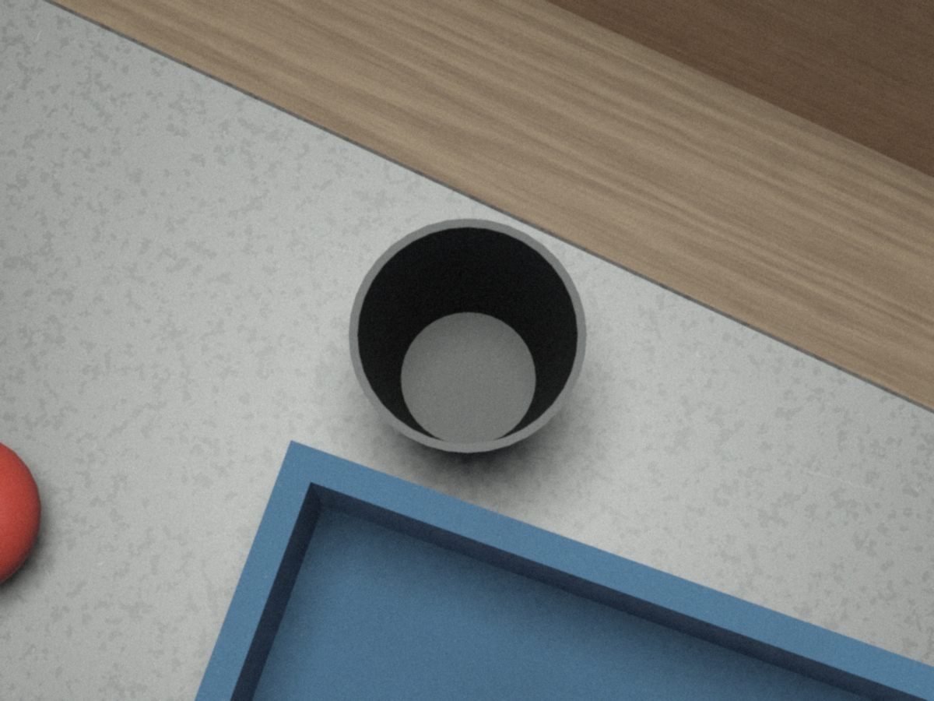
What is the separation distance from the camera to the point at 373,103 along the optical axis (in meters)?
1.753

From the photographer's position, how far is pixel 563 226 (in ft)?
5.699

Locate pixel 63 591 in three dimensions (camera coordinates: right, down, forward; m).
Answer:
(-0.150, 0.090, 0.899)

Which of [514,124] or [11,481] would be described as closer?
[11,481]

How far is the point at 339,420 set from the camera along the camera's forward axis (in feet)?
2.985

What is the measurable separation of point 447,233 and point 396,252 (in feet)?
0.063

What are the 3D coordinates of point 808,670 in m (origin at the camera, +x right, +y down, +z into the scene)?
(0.122, 0.114, 0.862)

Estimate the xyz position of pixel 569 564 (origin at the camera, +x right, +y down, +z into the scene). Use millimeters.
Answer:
(35, 73, 825)

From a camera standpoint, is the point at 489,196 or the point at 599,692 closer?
the point at 599,692

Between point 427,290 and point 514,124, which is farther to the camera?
point 514,124

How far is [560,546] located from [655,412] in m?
0.102

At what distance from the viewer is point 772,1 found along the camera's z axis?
155.8 cm

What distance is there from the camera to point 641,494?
904 millimetres

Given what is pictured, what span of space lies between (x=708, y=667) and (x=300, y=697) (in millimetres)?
150

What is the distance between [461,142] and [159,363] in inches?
33.69

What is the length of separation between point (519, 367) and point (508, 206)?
83.8 centimetres

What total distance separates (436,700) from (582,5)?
36.80 inches

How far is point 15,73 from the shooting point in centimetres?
93.4

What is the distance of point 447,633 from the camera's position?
89.3 centimetres

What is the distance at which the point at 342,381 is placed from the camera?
0.912 m

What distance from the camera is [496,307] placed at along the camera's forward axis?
35.43 inches
